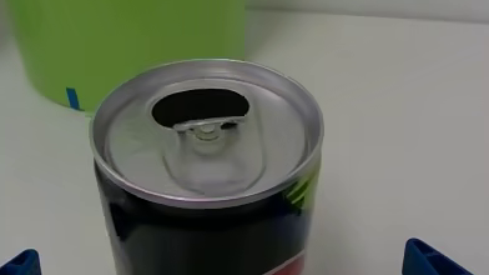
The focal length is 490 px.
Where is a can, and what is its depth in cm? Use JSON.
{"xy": [206, 200], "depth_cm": 9.3}
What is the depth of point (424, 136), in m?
0.268
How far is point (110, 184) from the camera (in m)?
0.099
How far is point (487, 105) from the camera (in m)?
0.291
